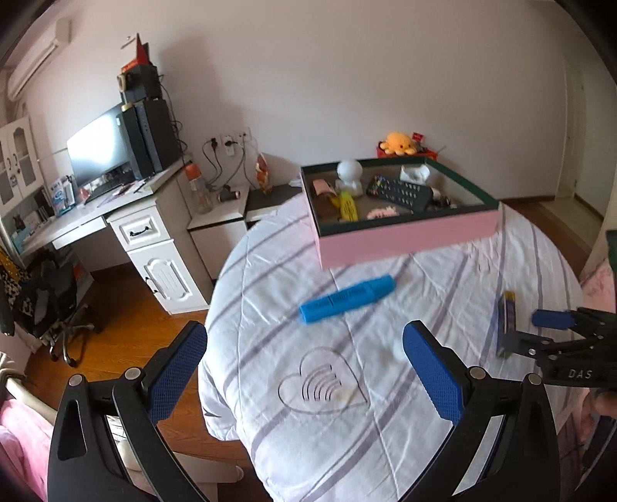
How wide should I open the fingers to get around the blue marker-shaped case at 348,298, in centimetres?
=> 2.4 centimetres
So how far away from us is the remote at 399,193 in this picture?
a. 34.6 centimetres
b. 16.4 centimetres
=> a. 34.6 centimetres
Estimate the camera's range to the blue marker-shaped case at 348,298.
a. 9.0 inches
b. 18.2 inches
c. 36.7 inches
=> a. 9.0 inches
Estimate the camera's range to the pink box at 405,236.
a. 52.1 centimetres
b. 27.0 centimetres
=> b. 27.0 centimetres
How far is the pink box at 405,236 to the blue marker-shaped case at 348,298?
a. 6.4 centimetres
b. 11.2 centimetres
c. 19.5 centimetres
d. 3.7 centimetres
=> b. 11.2 centimetres
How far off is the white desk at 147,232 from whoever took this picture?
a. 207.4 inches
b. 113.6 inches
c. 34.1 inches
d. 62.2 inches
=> c. 34.1 inches
